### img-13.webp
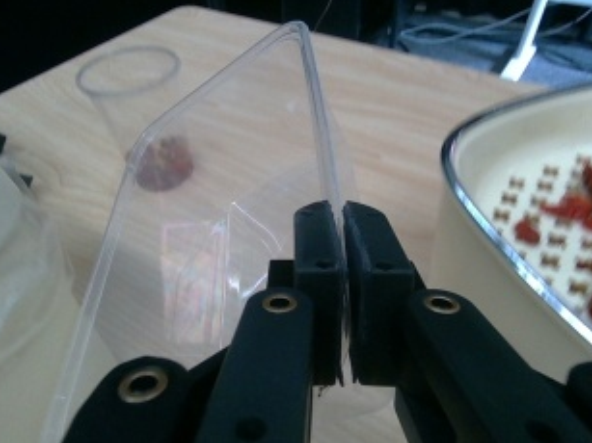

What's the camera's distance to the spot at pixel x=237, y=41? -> approx. 53.1 cm
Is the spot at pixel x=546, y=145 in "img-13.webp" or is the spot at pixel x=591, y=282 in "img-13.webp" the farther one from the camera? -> the spot at pixel x=546, y=145 in "img-13.webp"
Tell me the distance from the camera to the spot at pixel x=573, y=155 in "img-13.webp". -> approx. 18.3 cm
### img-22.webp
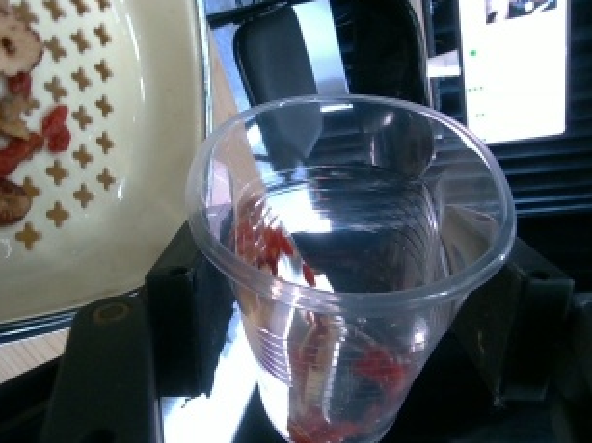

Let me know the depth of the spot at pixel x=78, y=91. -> approx. 13.1 cm
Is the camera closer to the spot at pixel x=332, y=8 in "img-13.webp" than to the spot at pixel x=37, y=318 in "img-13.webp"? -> no
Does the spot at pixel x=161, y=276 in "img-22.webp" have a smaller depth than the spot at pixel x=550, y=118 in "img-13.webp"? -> yes
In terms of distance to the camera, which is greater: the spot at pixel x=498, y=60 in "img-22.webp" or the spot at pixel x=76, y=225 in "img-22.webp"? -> the spot at pixel x=498, y=60 in "img-22.webp"
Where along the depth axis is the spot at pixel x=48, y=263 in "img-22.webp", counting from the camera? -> approx. 11.7 cm
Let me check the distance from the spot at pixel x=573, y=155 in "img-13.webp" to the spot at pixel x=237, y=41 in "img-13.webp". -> approx. 44.7 cm
